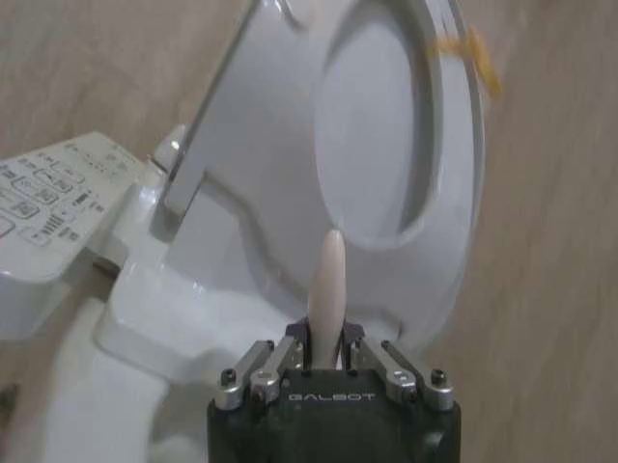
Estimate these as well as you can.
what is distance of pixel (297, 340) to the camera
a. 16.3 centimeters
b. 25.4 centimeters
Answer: a
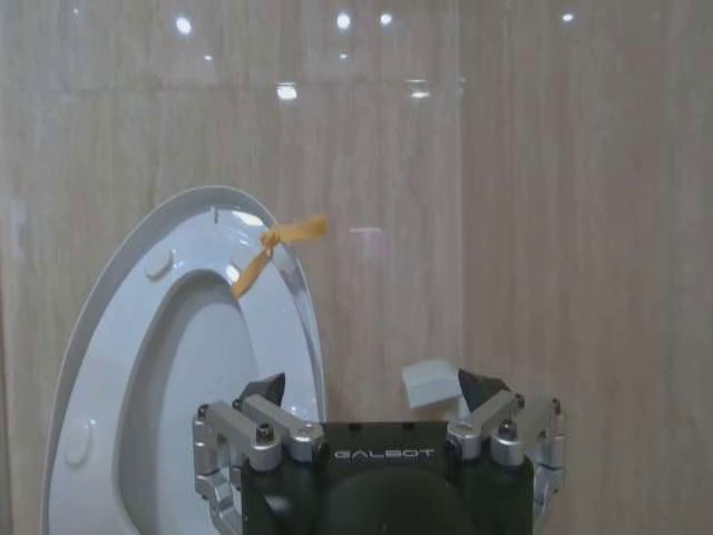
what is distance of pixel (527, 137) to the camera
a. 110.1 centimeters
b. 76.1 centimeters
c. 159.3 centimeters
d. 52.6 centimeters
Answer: d
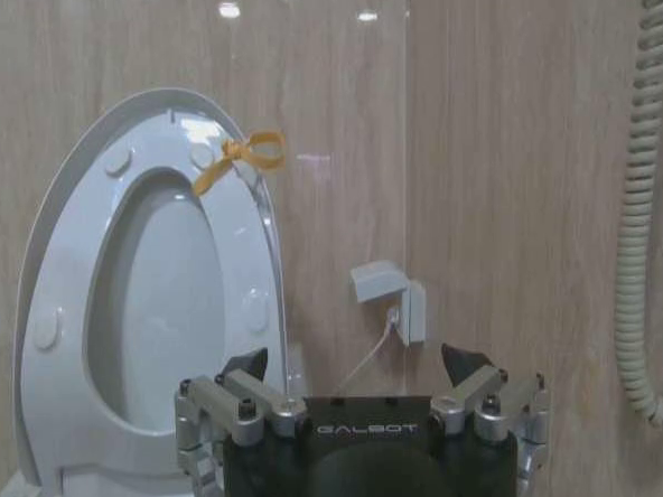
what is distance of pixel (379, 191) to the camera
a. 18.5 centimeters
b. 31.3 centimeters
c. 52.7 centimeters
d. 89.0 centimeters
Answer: d
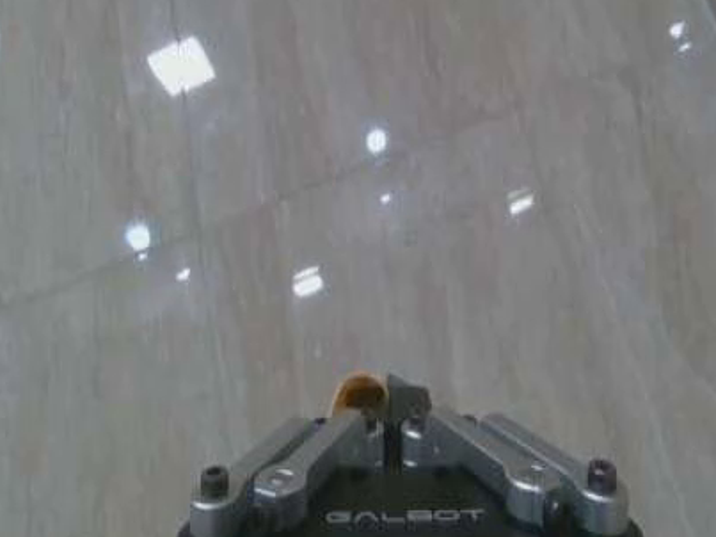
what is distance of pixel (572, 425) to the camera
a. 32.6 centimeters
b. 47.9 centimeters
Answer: b
